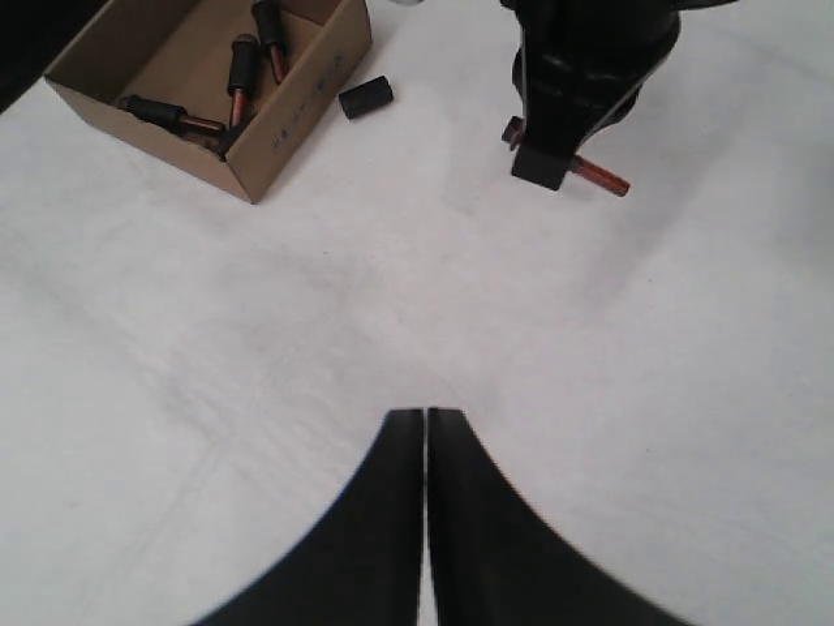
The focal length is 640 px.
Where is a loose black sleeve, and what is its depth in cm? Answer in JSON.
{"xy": [365, 99], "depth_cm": 42.4}
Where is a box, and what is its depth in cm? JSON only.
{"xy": [293, 124], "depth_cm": 41.1}
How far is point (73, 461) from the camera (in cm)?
36.0
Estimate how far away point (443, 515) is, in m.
0.086
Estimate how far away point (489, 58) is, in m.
0.444
